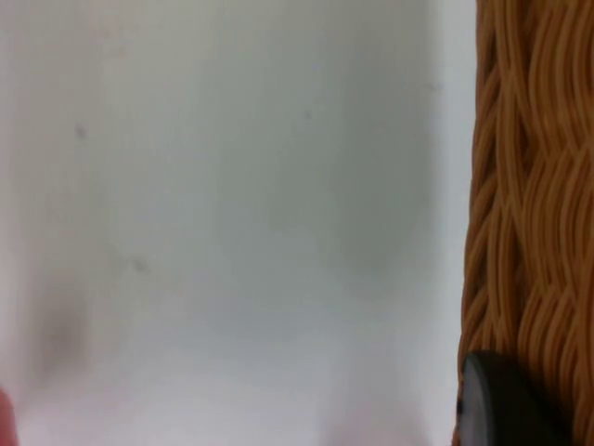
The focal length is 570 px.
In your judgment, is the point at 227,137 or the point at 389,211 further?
the point at 389,211

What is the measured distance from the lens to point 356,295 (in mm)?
311

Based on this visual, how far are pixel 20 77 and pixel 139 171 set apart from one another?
0.058 m

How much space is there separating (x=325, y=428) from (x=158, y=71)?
0.197 metres

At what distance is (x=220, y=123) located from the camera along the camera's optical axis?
0.269 meters

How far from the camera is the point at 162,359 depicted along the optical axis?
257 millimetres

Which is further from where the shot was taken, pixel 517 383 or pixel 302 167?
pixel 302 167

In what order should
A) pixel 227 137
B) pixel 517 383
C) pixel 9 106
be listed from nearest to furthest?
pixel 517 383, pixel 9 106, pixel 227 137

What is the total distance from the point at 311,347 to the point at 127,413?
0.313ft

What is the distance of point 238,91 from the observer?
0.898 feet

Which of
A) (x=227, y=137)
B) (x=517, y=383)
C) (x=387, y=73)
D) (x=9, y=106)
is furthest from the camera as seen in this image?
(x=387, y=73)

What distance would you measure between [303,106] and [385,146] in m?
0.056

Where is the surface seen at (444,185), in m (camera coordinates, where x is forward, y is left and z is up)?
(0.341, -0.086, 0.029)

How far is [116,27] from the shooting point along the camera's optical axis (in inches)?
9.64

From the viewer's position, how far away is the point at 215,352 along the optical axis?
0.886ft

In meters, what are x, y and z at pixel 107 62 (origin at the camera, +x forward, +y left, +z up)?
(0.243, 0.082, 0.072)

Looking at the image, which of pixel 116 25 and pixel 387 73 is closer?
pixel 116 25

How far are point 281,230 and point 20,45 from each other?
0.453 feet

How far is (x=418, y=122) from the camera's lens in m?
0.330

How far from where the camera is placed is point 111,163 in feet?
0.803

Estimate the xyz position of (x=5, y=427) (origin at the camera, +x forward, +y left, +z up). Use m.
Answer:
(0.218, 0.112, -0.074)

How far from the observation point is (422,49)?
0.331 meters

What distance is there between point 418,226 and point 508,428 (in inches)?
8.86
